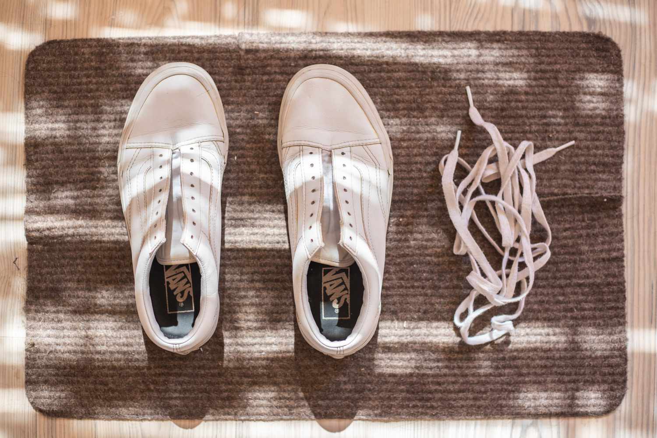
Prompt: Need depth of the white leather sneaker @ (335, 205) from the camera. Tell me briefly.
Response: Maybe 55.4 centimeters.

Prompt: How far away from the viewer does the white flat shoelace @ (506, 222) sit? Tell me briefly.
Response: Its depth is about 55.2 centimeters.

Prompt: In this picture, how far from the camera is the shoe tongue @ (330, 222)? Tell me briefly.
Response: Estimated at 55.1 centimeters.

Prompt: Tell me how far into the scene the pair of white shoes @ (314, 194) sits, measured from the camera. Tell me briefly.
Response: 54.3 centimeters or so.

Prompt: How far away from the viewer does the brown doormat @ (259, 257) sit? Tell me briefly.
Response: It's roughly 56.6 centimeters from the lens.

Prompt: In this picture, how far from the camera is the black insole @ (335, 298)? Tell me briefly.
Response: 54.7 centimeters or so.

